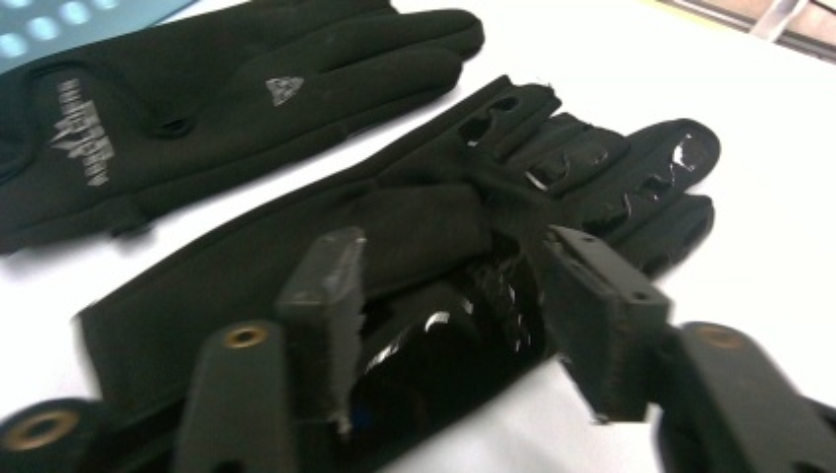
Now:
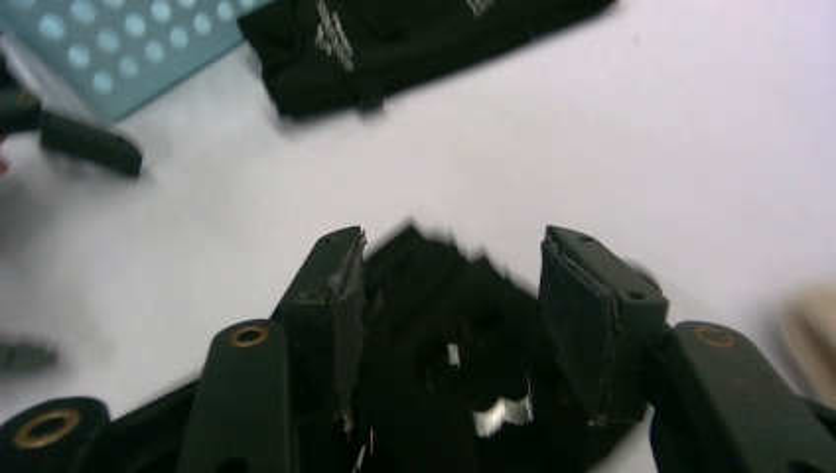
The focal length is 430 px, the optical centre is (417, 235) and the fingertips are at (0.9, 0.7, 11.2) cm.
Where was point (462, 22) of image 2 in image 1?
[263, 114]
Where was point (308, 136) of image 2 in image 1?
[45, 270]
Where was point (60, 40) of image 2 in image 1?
out of view
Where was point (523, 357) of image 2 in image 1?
out of view
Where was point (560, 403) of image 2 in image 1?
out of view
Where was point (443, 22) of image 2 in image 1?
[240, 112]
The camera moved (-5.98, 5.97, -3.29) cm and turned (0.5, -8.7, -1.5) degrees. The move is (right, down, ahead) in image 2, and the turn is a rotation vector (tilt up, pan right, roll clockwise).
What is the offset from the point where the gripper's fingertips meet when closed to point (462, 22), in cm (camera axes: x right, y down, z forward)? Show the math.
In image 1: (263, 114)
Lens distortion: small
With the camera's turn undone = (263, 114) rotated by (-0.5, 8.7, 1.5) degrees = (337, 120)
Shift in x = 337 - 462 = -125 px
Pixels from centre = 337 - 417 = -80 px
Depth = (focal length * move right - pixels from centre * move ahead) / shift = (430 * (-5.98) - (-80) * (-3.29)) / (-125) = (-2571.4 - 263.2) / (-125) = -2834.6 / (-125) = 22.7 cm
Right of the camera = (x - centre x) * depth / focal length = (462 - 417) * 22.7 / 430 = 2.4 cm
Down from the camera = (y - centre y) * depth / focal length = (22 - 235) * 22.7 / 430 = -11.2 cm
Offset = (right, down, depth) - fingertips = (2.4, -11.2, 22.7) - (0.9, 0.7, 11.2) = (1.5, -11.9, 11.5) cm
Between the fingers? no
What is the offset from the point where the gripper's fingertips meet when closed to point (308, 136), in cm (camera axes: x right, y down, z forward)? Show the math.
In image 1: (45, 270)
Lens distortion: small
With the camera's turn undone = (45, 270) rotated by (-0.5, 8.7, 1.5) degrees = (146, 262)
Shift in x = 146 - 308 = -162 px
Pixels from centre = 146 - 417 = -271 px
Depth = (focal length * move right - pixels from centre * move ahead) / shift = (430 * (-5.98) - (-271) * (-3.29)) / (-162) = (-2571.4 - 891.59) / (-162) = -3462.99 / (-162) = 21.4 cm
Right of the camera = (x - centre x) * depth / focal length = (308 - 417) * 21.4 / 430 = -5.4 cm
Down from the camera = (y - centre y) * depth / focal length = (136 - 235) * 21.4 / 430 = -4.9 cm
Offset = (right, down, depth) - fingertips = (-5.4, -4.9, 21.4) - (0.9, 0.7, 11.2) = (-6.3, -5.6, 10.2) cm
Between the fingers? no
